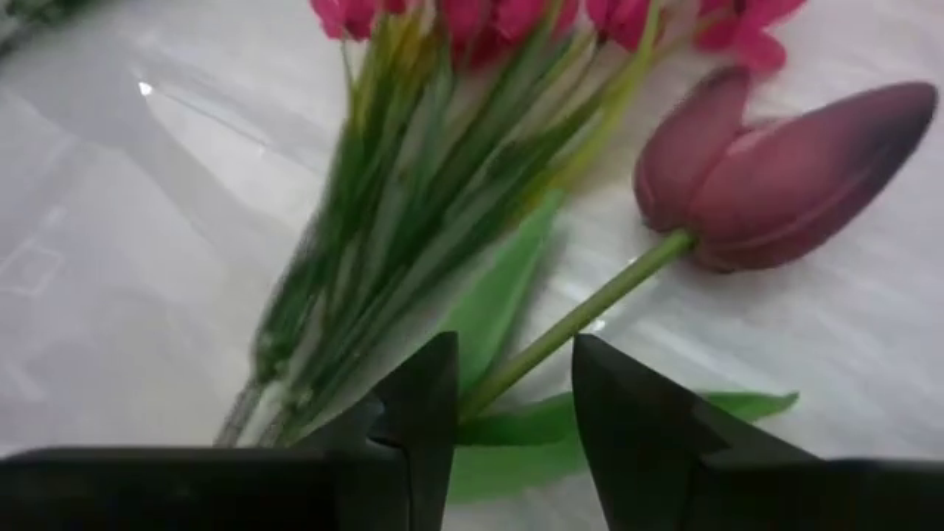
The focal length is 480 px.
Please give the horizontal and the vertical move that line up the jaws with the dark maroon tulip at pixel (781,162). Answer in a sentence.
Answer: Relative to where the gripper currently aims, the dark maroon tulip at pixel (781,162) lies 1.5 inches to the right and 1.8 inches up.
